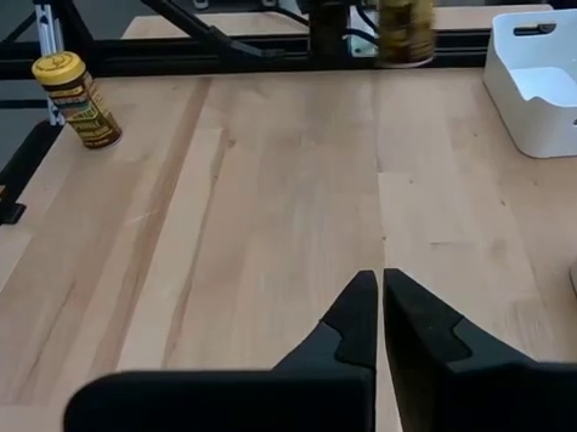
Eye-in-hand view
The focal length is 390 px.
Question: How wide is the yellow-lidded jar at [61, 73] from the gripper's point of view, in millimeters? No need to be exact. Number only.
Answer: 48

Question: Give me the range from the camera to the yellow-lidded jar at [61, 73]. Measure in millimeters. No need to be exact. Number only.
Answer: 418

